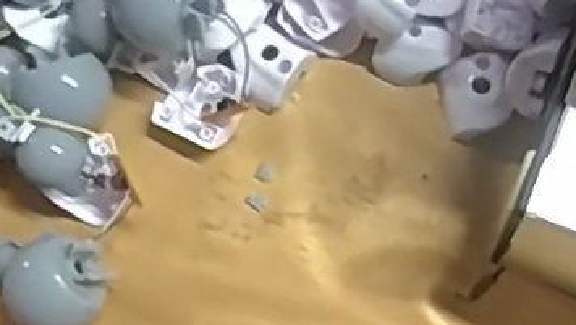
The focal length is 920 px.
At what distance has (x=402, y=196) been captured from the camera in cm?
36.6

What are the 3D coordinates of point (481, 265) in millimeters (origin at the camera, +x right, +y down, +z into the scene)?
(74, 40, 353)

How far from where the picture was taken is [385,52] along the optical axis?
0.376 m

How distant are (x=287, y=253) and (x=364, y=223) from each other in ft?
0.107

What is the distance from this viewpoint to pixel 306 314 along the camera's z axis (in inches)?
13.89

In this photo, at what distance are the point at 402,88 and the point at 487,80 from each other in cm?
3.6

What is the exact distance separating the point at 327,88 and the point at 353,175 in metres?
0.040

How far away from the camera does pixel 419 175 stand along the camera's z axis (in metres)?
0.369

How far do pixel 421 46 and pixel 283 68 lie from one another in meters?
0.057

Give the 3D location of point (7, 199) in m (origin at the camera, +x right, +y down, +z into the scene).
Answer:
(-0.115, 0.015, 0.384)

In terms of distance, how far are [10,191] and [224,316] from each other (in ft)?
0.341

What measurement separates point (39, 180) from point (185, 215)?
0.188ft

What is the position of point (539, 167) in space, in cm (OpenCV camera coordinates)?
(7.8, 0.2, 28.4)

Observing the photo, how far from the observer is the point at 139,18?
0.355m

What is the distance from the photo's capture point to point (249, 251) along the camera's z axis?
1.195ft

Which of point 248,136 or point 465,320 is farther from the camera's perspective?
point 248,136

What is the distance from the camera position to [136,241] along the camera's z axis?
368 millimetres

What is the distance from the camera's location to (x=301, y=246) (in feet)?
1.191

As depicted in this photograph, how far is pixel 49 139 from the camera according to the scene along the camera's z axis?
0.352 metres
